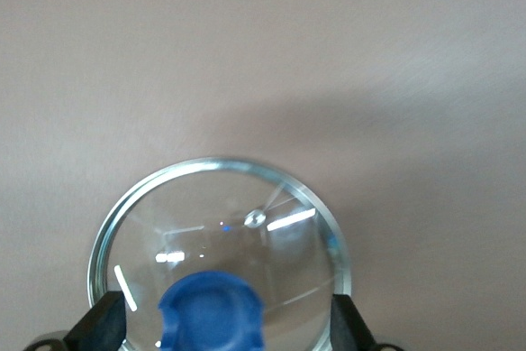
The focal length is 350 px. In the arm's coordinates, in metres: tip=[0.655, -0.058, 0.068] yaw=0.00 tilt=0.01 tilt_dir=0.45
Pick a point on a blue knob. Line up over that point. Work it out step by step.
Blue knob: at (213, 323)
Spot straight below the gripper: (230, 300)
Gap right in the image ≈ -0.009 m
Gap up in the image ≈ -0.013 m
Image right, in the arm's axes = (cos(yaw), sin(yaw)) = (cos(0.00), sin(0.00)) = (1.000, 0.000)
Image up, in the arm's axes = (-sin(yaw), cos(yaw)) = (0.000, 1.000)
Move = gap right · image right + gap up · image up = -0.009 · (1.000, 0.000) + (-0.013) · (0.000, 1.000) = (-0.009, -0.013) m
Target = tip + move = (0.655, -0.058) + (-0.009, -0.013) = (0.646, -0.071) m
Length of the move = √((-0.009)² + (-0.013)²) = 0.016 m
Already lined up (within 0.02 m)? 0.016 < 0.02, so yes
